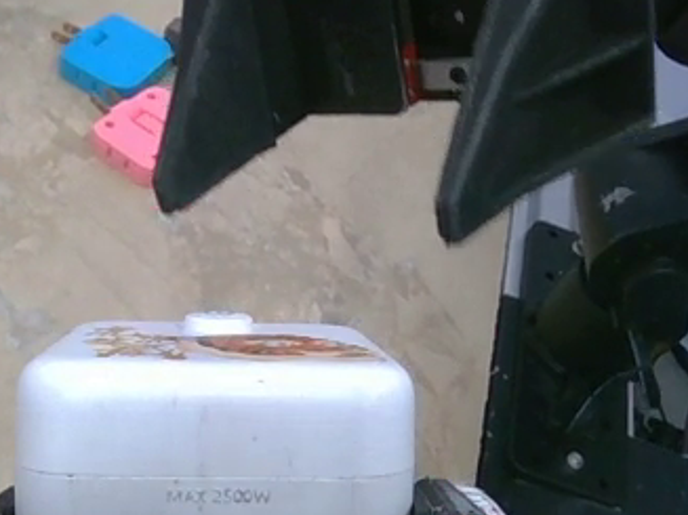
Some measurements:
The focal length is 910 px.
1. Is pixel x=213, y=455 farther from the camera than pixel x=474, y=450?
No
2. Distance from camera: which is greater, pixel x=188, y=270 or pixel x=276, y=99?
Pixel x=188, y=270
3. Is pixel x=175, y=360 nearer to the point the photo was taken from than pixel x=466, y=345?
Yes
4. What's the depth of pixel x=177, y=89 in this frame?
0.263 metres
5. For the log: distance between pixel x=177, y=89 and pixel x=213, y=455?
0.168 metres
